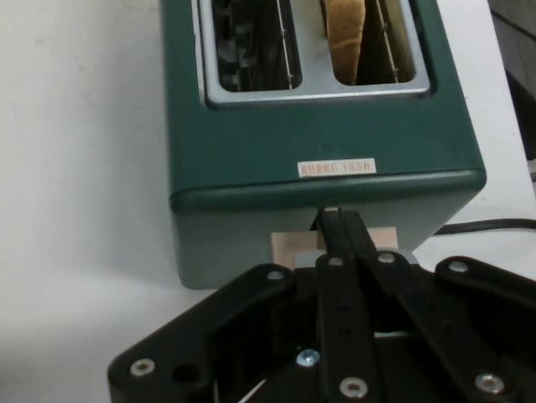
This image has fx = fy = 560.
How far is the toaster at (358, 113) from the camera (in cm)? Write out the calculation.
Physical size: about 12.2 cm
Opposite edges: (167, 122), (466, 108)
Size in the image = sqrt((466 - 167)^2 + (122 - 108)^2) = 299 px
Distance from the camera = focal length * physical size / size in the image = 560 * 12.2 / 299 = 22.8 cm
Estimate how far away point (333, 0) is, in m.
0.230
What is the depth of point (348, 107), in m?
0.228
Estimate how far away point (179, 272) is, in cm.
31.3
